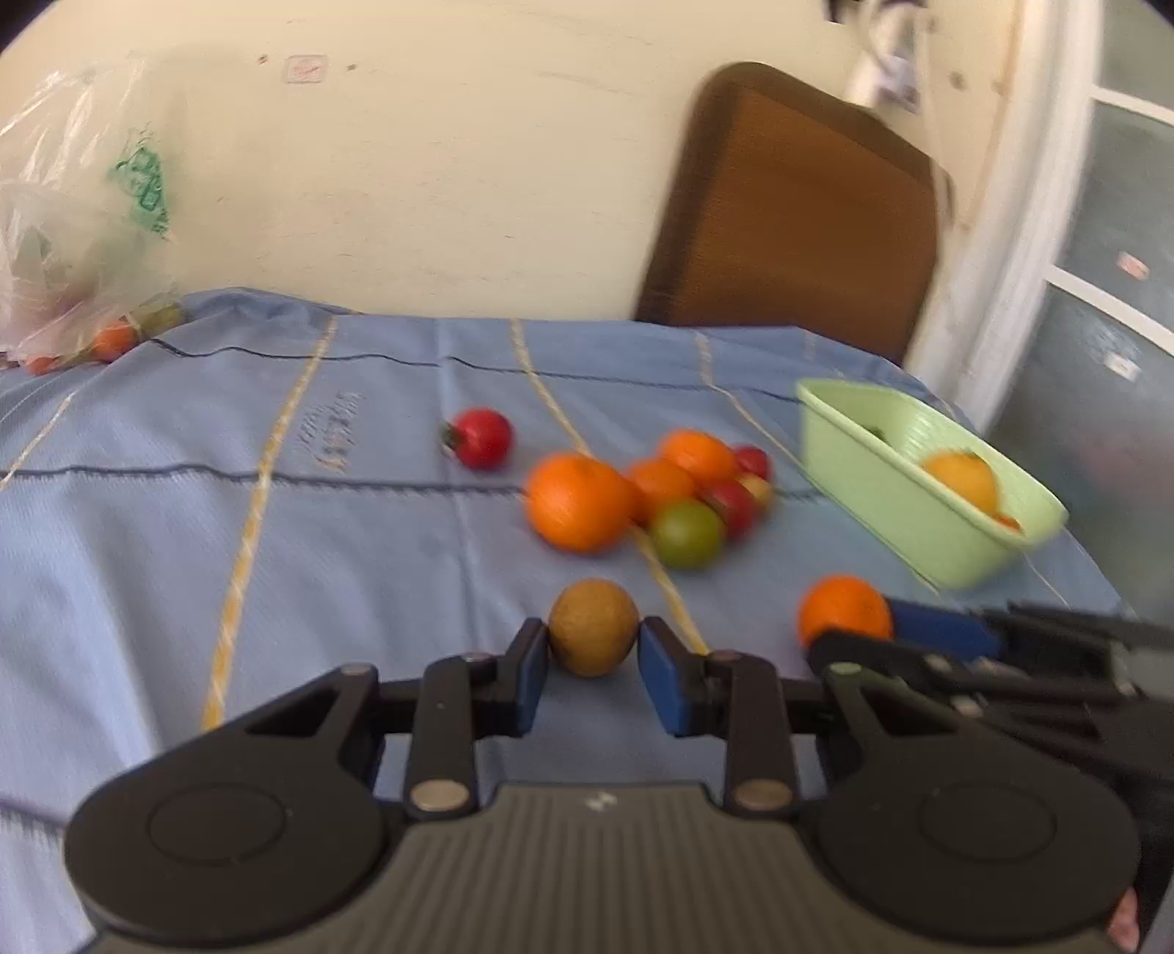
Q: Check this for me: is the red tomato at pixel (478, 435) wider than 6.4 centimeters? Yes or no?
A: No.
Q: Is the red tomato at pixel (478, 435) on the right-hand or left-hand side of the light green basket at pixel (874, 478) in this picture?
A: Left.
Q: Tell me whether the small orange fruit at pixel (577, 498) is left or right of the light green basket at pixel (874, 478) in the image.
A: Left.
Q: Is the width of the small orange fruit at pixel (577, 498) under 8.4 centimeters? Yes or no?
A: Yes.
